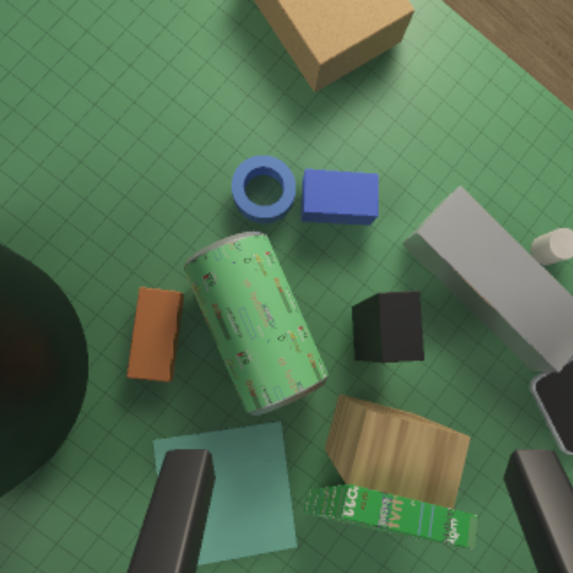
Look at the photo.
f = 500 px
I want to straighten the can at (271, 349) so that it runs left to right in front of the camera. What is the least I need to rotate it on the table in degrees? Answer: 66°
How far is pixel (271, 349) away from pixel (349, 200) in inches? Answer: 5.3 inches
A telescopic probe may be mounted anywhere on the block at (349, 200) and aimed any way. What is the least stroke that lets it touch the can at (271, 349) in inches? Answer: 1.4 inches
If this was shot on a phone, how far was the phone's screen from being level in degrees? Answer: 8°
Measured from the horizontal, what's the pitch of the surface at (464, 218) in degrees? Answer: 0°
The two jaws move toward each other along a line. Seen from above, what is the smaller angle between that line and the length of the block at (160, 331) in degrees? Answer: 84°
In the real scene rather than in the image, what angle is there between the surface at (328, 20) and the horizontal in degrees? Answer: 0°
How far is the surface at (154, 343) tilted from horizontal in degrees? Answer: 0°
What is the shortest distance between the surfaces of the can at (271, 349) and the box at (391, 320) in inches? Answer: 1.1 inches
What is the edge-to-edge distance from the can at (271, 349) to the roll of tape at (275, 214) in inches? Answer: 0.7 inches
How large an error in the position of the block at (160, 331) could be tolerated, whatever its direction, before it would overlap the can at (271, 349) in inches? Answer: 0.5 inches
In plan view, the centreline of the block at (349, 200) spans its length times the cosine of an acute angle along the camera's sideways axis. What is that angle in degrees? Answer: 2°
